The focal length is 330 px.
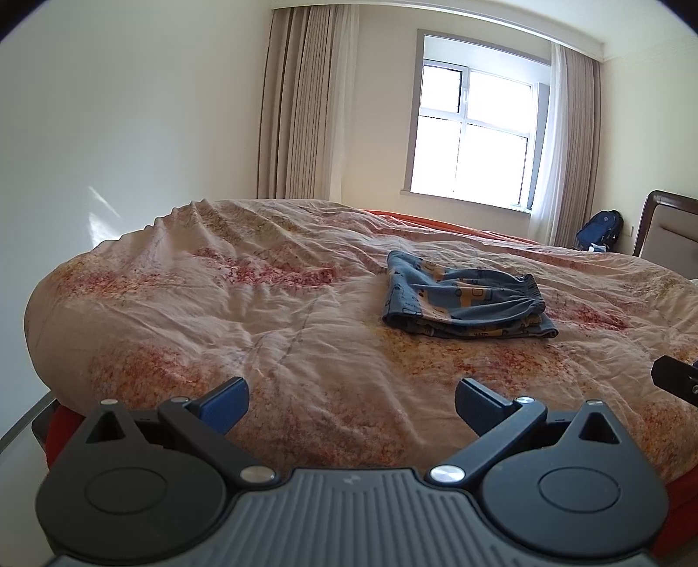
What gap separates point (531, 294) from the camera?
402 millimetres

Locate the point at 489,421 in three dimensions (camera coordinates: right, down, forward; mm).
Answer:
(51, 44, 108)

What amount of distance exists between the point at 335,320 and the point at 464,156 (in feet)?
11.375

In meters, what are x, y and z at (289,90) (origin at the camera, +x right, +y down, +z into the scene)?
(-0.559, -1.890, 2.393)

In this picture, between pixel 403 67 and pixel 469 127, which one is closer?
pixel 403 67

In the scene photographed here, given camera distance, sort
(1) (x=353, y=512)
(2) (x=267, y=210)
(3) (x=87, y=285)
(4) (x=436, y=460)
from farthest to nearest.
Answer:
(2) (x=267, y=210)
(3) (x=87, y=285)
(4) (x=436, y=460)
(1) (x=353, y=512)

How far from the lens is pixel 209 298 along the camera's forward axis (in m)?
0.378

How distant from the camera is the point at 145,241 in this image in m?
0.479

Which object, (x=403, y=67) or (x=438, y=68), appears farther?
(x=438, y=68)

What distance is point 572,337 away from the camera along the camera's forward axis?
383 mm

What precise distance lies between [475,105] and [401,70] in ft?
3.609

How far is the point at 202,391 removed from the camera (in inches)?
9.61

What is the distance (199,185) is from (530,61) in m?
3.211

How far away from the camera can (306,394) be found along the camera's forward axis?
257mm

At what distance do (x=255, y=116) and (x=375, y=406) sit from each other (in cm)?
288.5

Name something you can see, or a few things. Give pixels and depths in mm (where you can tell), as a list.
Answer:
- window [475,130]
- blue backpack [600,229]: 2039 mm

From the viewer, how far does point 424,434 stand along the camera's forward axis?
24.0 cm

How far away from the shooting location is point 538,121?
268.9 centimetres
